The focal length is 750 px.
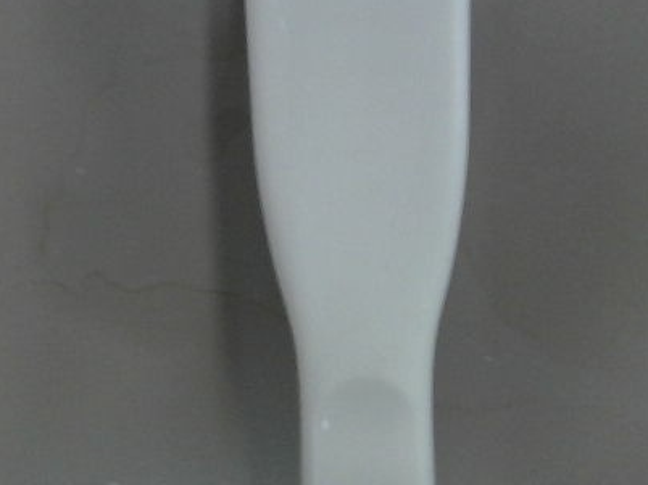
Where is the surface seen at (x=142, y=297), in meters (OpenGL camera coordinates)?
(-0.055, -0.017, -0.227)

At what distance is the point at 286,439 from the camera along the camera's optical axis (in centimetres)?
23.8

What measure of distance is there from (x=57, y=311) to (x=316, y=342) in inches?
5.04

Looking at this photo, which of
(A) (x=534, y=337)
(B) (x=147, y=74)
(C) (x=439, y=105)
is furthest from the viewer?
(A) (x=534, y=337)

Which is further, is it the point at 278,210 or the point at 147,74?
the point at 147,74

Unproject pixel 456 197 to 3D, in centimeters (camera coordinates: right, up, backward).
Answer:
(2.2, 0.8, -12.5)

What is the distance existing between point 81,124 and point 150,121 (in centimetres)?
2.0

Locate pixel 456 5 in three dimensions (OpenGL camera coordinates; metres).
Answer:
(0.022, 0.038, -0.119)

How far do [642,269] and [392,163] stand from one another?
15.0 cm

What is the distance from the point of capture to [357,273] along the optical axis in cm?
12.3

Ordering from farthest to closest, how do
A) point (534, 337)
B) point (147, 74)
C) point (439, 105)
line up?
point (534, 337) → point (147, 74) → point (439, 105)

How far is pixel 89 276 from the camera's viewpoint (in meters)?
0.224

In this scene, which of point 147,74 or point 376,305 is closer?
point 376,305

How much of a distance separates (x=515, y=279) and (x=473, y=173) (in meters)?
0.037

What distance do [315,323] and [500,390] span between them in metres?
0.135

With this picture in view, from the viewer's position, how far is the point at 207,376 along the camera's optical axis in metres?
0.232

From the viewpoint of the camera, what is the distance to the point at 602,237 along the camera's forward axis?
0.236 m

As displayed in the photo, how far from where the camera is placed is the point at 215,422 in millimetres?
235

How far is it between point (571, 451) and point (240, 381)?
0.109 m

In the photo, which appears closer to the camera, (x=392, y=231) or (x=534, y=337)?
(x=392, y=231)

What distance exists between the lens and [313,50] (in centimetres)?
11.8

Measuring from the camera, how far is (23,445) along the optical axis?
0.764 feet

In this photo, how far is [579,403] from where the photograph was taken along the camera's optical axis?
245 millimetres
